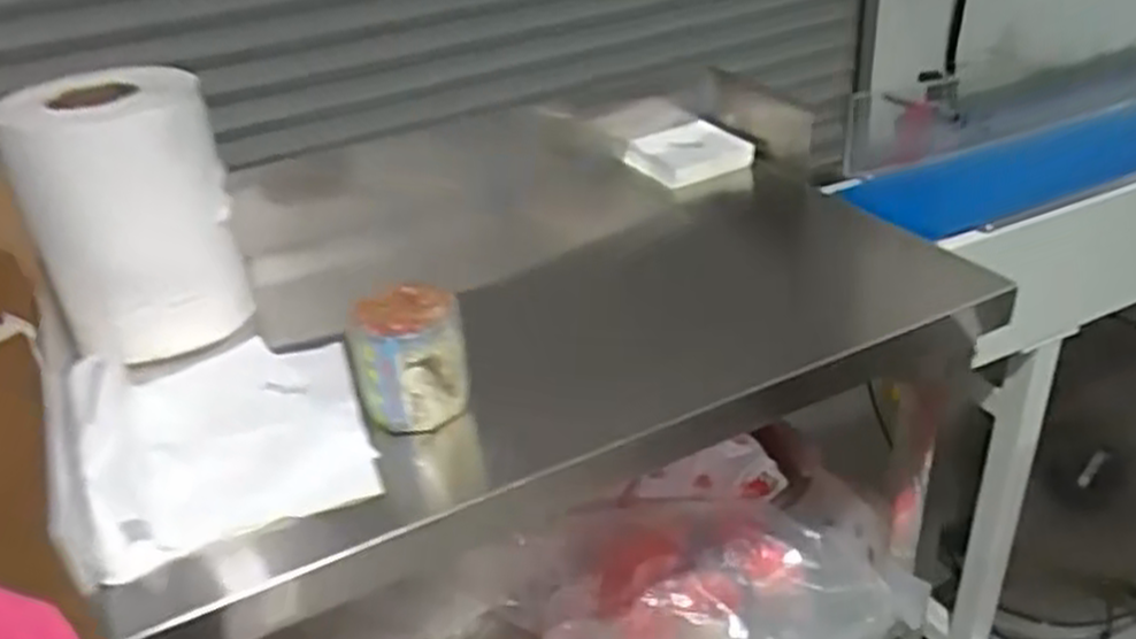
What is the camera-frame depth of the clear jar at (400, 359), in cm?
73.5
